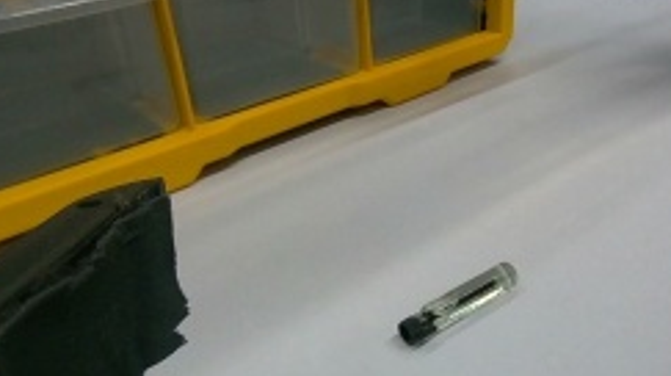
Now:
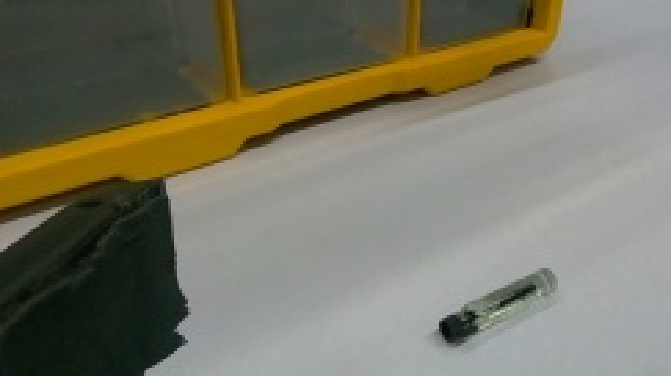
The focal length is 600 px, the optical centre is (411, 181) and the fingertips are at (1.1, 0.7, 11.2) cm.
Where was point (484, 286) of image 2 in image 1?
[443, 286]
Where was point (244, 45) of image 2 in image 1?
[193, 72]
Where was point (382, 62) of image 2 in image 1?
[337, 77]
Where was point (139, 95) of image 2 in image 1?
[91, 132]
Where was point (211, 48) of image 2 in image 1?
[159, 79]
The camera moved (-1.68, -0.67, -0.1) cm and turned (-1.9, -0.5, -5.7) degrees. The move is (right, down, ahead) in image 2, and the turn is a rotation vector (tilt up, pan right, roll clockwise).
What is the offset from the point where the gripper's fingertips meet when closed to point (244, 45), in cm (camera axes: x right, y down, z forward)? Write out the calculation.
Same point in image 1: (193, 72)
Lens distortion: small
With the camera's turn undone = (193, 72) rotated by (1.9, 0.5, 5.7) degrees = (210, 31)
Shift in x = 210 - 244 = -34 px
Pixels from centre = 210 - 411 = -201 px
Depth = (focal length * move right - pixels from centre * move ahead) / shift = (600 * (-1.68) - (-201) * (-0.1)) / (-34) = (-1008 - 20.1) / (-34) = -1028.1 / (-34) = 30.2 cm
Right of the camera = (x - centre x) * depth / focal length = (244 - 411) * 30.2 / 600 = -8.4 cm
Down from the camera = (y - centre y) * depth / focal length = (45 - 181) * 30.2 / 600 = -6.8 cm
Offset = (right, down, depth) - fingertips = (-8.4, -6.8, 30.2) - (1.1, 0.7, 11.2) = (-9.5, -7.5, 19.0) cm
Would the fingertips close on that exact spot? no
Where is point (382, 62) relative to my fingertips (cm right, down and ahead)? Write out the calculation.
Same point in image 1: (337, 77)
Lens distortion: small
With the camera's turn undone = (337, 77) rotated by (1.9, 0.5, 5.7) degrees = (354, 50)
Shift in x = 354 - 382 = -28 px
Pixels from centre = 354 - 411 = -57 px
Depth = (focal length * move right - pixels from centre * move ahead) / shift = (600 * (-1.68) - (-57) * (-0.1)) / (-28) = (-1008 - 5.7) / (-28) = -1013.7 / (-28) = 36.2 cm
Right of the camera = (x - centre x) * depth / focal length = (382 - 411) * 36.2 / 600 = -1.7 cm
Down from the camera = (y - centre y) * depth / focal length = (62 - 181) * 36.2 / 600 = -7.2 cm
Offset = (right, down, depth) - fingertips = (-1.7, -7.2, 36.2) - (1.1, 0.7, 11.2) = (-2.8, -7.9, 25.0) cm
Would the fingertips close on that exact spot? no
